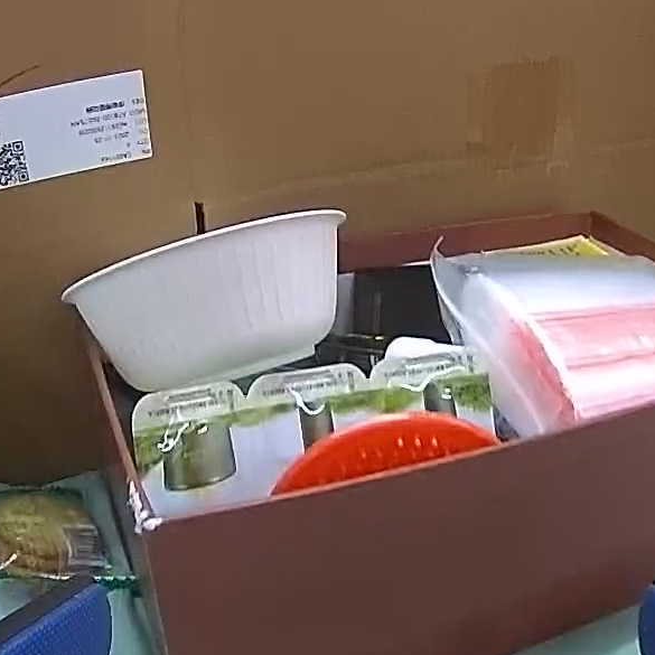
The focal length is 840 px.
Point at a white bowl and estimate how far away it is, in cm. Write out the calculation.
Location: (231, 301)
Edges: (99, 342), (336, 270)
Apparent span = sqrt((336 - 99)**2 + (342 - 270)**2) = 248 px
Actual span ~ 8.8 cm
Distance from the camera = focal length * actual span / apparent span = 840 * 8.8 / 248 = 29.8 cm
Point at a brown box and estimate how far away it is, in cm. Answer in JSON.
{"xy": [312, 604], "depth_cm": 24.0}
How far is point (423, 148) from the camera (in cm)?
39.5
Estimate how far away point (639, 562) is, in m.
0.30
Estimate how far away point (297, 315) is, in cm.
29.0
